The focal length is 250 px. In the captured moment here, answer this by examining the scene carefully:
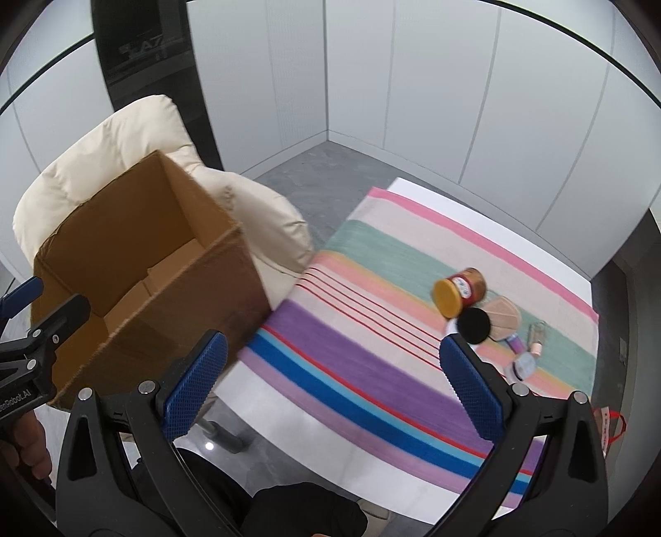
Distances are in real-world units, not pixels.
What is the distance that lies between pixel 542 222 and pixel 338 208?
100.3 cm

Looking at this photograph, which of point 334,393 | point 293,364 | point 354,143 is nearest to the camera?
point 334,393

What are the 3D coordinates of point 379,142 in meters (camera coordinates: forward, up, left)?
(1.315, 0.666, -0.273)

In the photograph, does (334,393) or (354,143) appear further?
(354,143)

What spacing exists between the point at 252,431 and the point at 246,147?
1226 mm

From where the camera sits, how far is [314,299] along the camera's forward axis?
361 millimetres

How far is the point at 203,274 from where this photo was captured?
21.0 centimetres

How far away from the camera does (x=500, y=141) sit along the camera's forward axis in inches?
32.78

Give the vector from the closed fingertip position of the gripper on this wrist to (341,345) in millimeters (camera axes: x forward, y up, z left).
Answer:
(192, -74, -11)

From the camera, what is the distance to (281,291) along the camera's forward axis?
0.422 m

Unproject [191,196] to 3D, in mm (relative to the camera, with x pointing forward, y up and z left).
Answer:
(306, 89, 193)

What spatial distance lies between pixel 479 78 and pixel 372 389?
1.143m

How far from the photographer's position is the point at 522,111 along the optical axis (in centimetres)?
66.6

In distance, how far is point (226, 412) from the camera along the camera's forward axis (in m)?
0.634

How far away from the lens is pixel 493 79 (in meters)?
0.663

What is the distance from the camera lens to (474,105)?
0.814 meters

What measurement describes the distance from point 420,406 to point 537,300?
295mm

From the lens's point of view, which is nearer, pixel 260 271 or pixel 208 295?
pixel 208 295

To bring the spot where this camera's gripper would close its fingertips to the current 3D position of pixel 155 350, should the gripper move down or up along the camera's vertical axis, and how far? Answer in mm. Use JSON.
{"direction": "down", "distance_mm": 54}

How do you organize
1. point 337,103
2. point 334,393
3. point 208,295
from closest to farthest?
point 208,295, point 334,393, point 337,103

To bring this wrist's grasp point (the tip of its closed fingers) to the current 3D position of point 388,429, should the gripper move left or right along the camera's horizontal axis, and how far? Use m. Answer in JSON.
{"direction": "right", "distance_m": 0.067}

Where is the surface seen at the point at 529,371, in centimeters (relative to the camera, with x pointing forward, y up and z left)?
(25.8, -16.1, -28.7)

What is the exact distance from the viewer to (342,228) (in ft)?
1.493

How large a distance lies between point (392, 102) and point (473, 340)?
120.9 centimetres

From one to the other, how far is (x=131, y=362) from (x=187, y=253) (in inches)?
12.70

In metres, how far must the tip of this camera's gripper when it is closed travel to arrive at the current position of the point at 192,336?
0.196

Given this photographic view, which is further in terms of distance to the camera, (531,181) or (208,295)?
(531,181)
